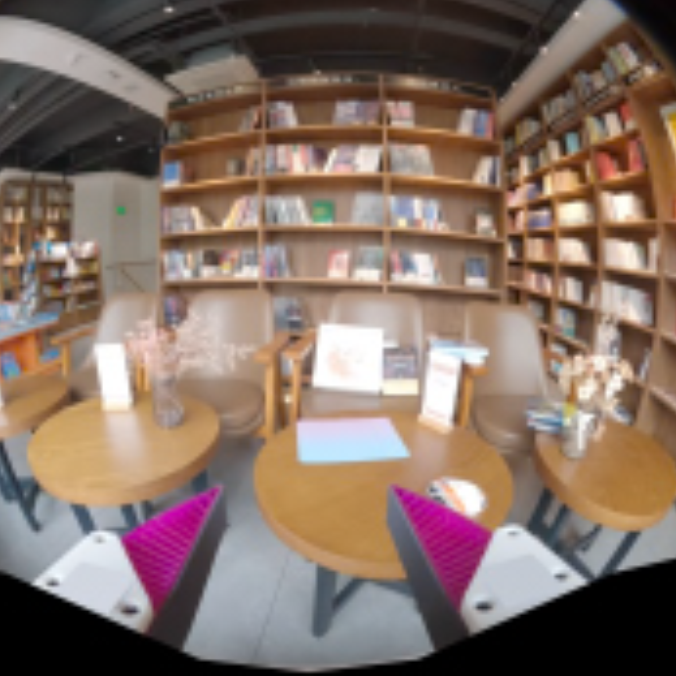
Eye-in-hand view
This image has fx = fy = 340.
[INFO] distance camera to the round wooden table seen at (349, 506): 23 inches
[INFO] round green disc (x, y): Not in the image
[INFO] the light blue mat seen at (353, 439) depth: 33 inches
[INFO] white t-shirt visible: No
